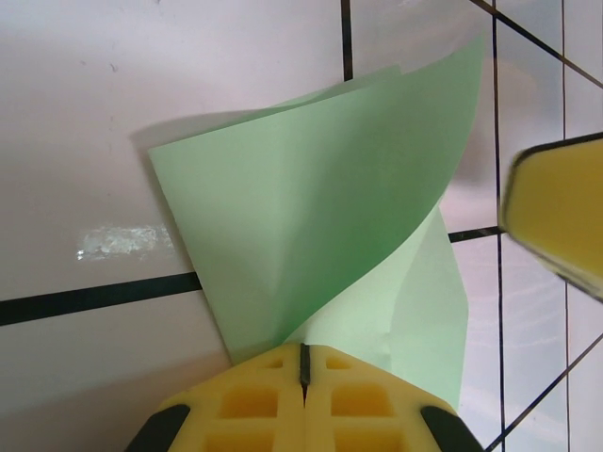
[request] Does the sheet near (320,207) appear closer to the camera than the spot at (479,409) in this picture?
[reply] yep
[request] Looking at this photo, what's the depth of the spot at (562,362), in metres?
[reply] 0.236 metres
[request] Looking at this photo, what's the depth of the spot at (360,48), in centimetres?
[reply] 11.2 centimetres
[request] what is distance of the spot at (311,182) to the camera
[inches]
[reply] 3.8 inches
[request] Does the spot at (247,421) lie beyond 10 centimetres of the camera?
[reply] nope
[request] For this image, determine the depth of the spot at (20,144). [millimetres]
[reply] 60 millimetres
